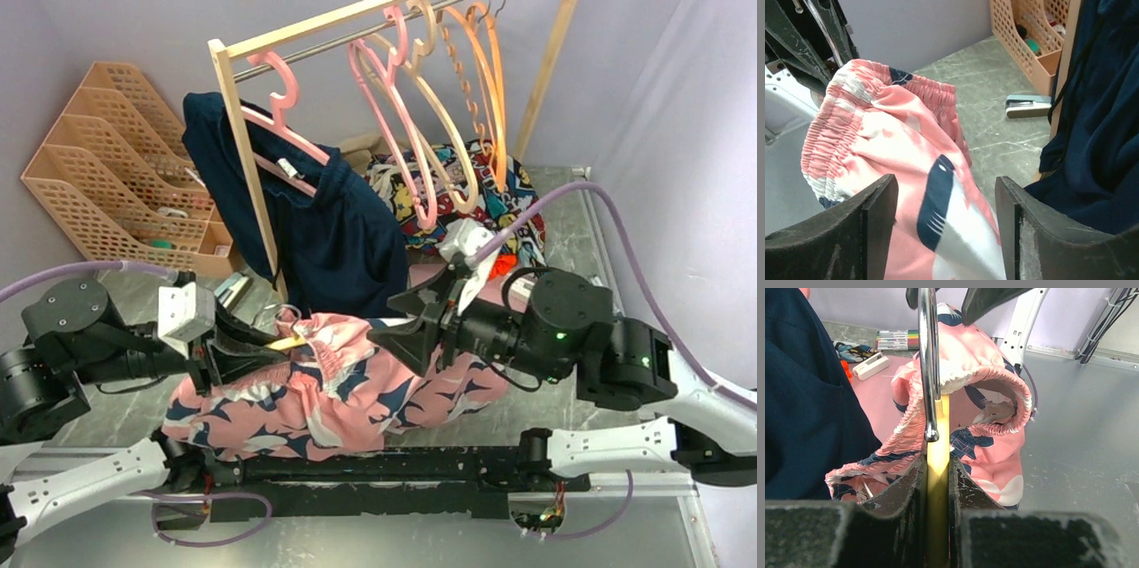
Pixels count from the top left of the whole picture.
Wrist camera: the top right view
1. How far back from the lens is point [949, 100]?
around 10.5in
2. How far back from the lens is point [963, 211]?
around 6.3in
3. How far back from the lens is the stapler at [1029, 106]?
around 26.1in
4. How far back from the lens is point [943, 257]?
around 6.5in
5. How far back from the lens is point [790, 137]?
around 30.5in
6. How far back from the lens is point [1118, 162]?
around 9.4in
